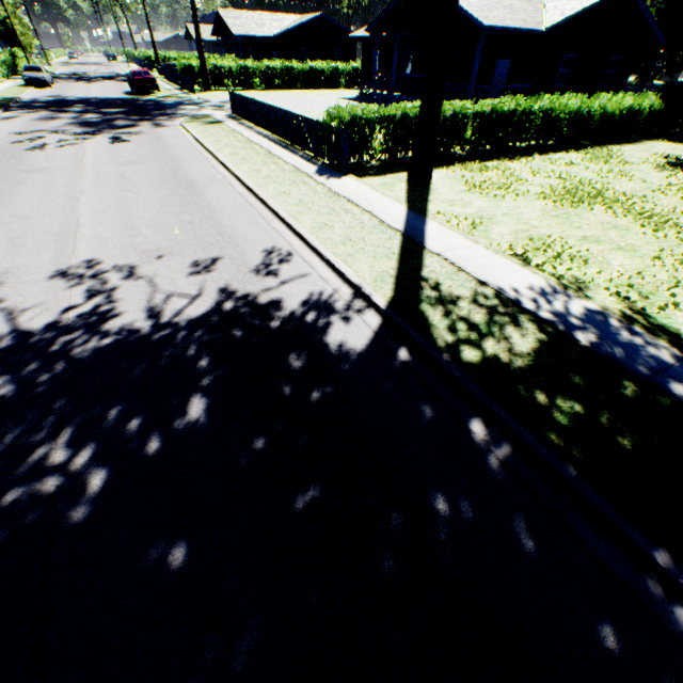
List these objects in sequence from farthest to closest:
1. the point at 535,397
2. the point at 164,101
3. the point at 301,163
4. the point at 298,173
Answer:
the point at 164,101 > the point at 301,163 > the point at 298,173 > the point at 535,397

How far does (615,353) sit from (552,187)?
9043mm

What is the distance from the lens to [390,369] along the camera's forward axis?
460 cm

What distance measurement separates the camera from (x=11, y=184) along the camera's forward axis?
33.1 feet

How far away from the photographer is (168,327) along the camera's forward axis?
515cm

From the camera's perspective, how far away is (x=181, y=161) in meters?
12.7

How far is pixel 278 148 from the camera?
564 inches

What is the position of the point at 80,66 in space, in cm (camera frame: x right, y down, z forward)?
(-4900, -5160, 6412)

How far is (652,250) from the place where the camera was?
776 centimetres

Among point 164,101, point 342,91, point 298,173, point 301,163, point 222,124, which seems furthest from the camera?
point 342,91

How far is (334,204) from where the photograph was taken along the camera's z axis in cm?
923

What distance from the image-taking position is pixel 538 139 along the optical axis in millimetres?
16062

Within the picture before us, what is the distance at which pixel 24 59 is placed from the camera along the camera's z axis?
154 ft

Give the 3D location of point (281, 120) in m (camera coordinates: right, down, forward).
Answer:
(-2.73, -10.02, 15.45)

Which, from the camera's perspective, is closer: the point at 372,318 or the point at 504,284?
the point at 372,318

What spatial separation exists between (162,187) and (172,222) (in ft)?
9.89

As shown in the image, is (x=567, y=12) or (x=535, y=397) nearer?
(x=535, y=397)

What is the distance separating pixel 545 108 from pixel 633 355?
15813 mm

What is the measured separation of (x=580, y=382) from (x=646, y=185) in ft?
40.2

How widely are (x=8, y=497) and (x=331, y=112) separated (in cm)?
1260

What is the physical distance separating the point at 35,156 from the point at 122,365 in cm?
1371

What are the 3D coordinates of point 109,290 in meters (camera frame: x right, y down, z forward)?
(-3.99, -0.87, 5.87)
